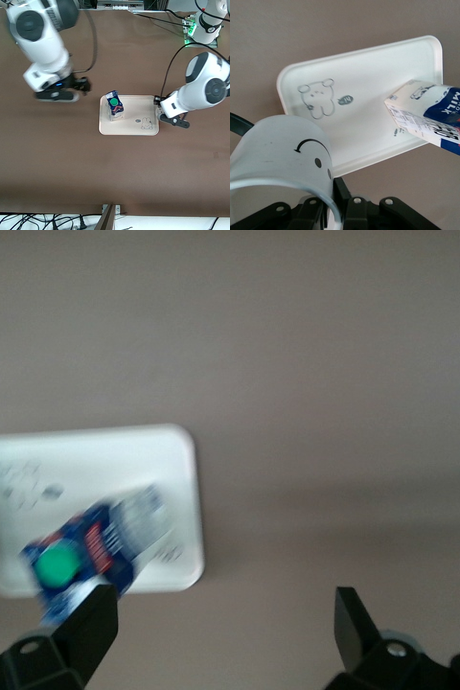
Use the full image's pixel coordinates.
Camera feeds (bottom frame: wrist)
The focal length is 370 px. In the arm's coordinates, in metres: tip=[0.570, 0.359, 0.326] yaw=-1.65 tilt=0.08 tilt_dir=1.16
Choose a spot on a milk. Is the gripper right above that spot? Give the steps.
Milk: at (99, 547)
Where the gripper would land: (263, 483)
Error right in the image ≈ -0.144 m
Error up in the image ≈ -0.032 m
Image right, in the arm's axes = (cos(yaw), sin(yaw)) = (cos(-1.65), sin(-1.65)) = (-0.079, -0.997)
Image up, in the arm's axes = (-sin(yaw), cos(yaw)) = (0.997, -0.079)
Move = error right · image right + error up · image up = -0.144 · (-0.079, -0.997) + (-0.032) · (0.997, -0.079) = (-0.021, 0.146) m
New position = tip + move = (0.570, 0.359) + (-0.021, 0.146) = (0.549, 0.505) m
Length of the move = √((-0.021)² + 0.146²) = 0.148 m
Lined up (within 0.02 m)? 0.148 ≥ 0.02, so no
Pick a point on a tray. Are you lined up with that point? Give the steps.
Tray: at (89, 460)
Where the gripper would land: (263, 483)
Error right in the image ≈ -0.237 m
Error up in the image ≈ 0.034 m
Image right, in the arm's axes = (cos(yaw), sin(yaw)) = (cos(-1.65), sin(-1.65)) = (-0.079, -0.997)
Image up, in the arm's axes = (-sin(yaw), cos(yaw)) = (0.997, -0.079)
Move = error right · image right + error up · image up = -0.237 · (-0.079, -0.997) + 0.034 · (0.997, -0.079) = (0.053, 0.234) m
New position = tip + move = (0.570, 0.359) + (0.053, 0.234) = (0.623, 0.593) m
Length of the move = √(0.053² + 0.234²) = 0.240 m
Lined up (within 0.02 m)? 0.240 ≥ 0.02, so no
